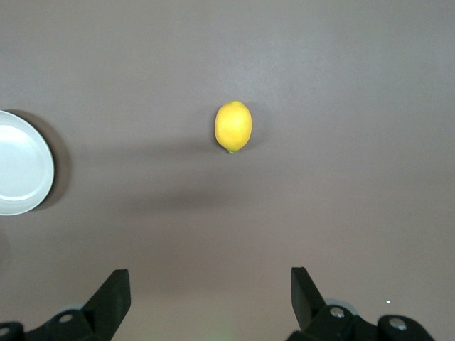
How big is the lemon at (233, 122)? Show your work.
Real size ≈ 8.7 cm
Edges: (233, 101), (233, 151)
Apparent size = 151 − 101 = 50 px
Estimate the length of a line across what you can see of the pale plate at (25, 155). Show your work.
Real size ≈ 16.6 cm
Edges: (27, 122), (27, 211)
Apparent size = 211 − 122 = 89 px
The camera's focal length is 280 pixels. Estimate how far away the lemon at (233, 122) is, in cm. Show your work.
Depth = focal length × real size / apparent size = 280 × 8.7 / 50 = 48.7 cm
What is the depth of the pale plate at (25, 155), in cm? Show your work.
Depth = focal length × real size / apparent size = 280 × 16.6 / 89 = 52.2 cm
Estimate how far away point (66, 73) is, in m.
0.49
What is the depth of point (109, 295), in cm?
12.4
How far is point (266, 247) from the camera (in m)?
0.57
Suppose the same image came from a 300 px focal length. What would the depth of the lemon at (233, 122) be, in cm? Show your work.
Depth = focal length × real size / apparent size = 300 × 8.7 / 50 = 52.2 cm
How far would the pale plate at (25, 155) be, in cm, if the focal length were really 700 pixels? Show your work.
Depth = focal length × real size / apparent size = 700 × 16.6 / 89 = 130.6 cm
